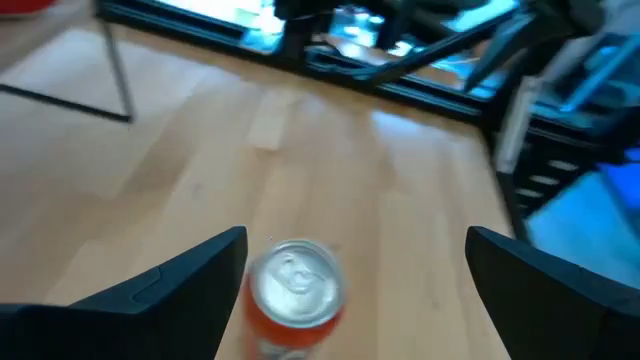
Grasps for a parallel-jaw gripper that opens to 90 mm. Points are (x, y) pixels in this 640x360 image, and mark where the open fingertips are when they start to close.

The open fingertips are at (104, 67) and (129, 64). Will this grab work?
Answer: Yes

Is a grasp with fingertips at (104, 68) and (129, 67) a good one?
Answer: Yes

